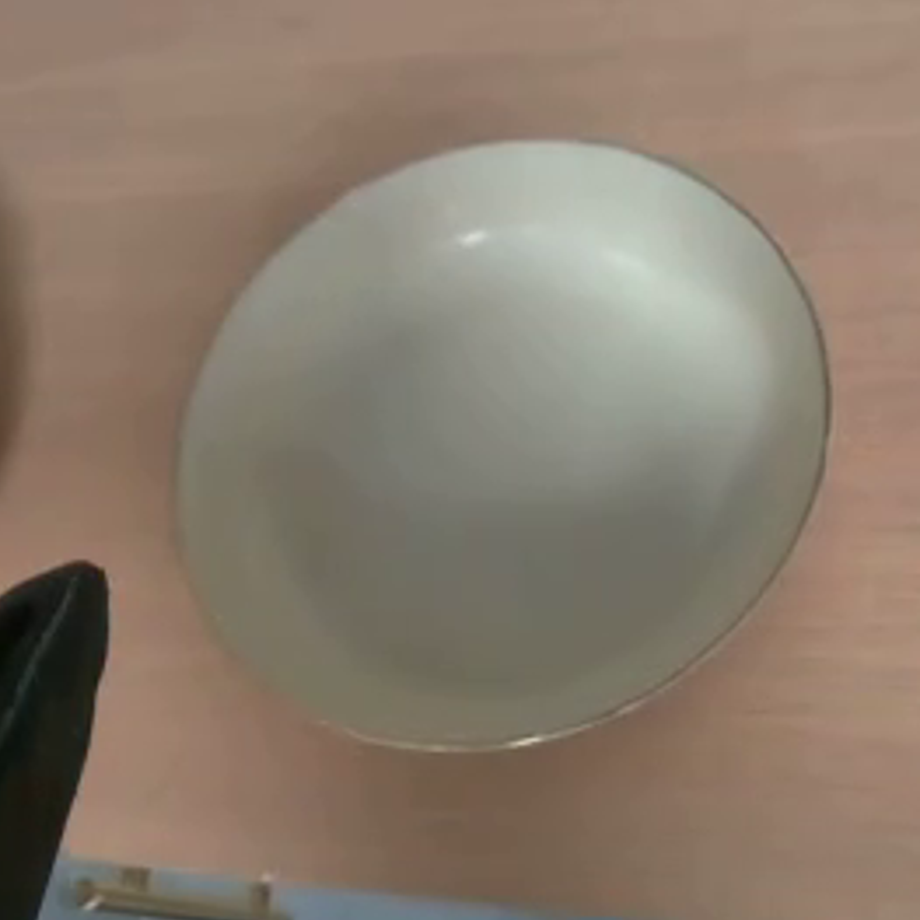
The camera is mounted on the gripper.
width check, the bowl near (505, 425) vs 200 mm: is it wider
No
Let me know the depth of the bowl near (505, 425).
Roughly 0.298 m
